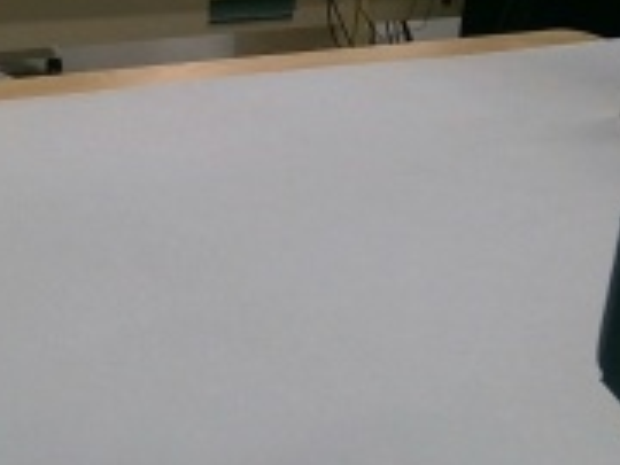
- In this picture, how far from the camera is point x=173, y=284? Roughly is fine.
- 0.29 m.
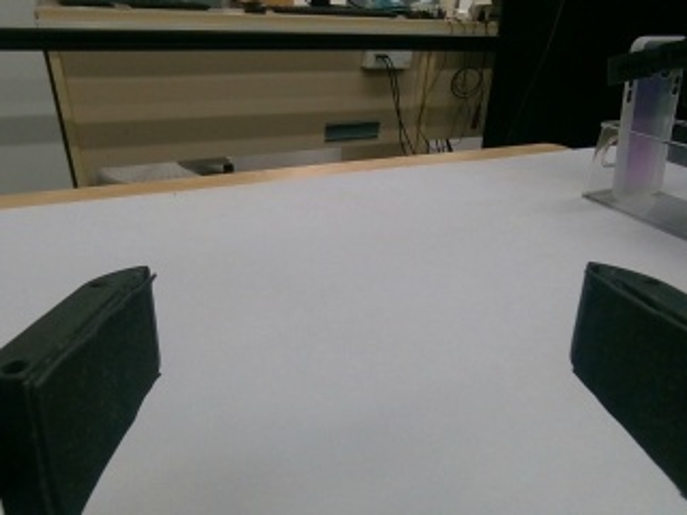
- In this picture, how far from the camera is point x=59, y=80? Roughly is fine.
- 1.20 m.
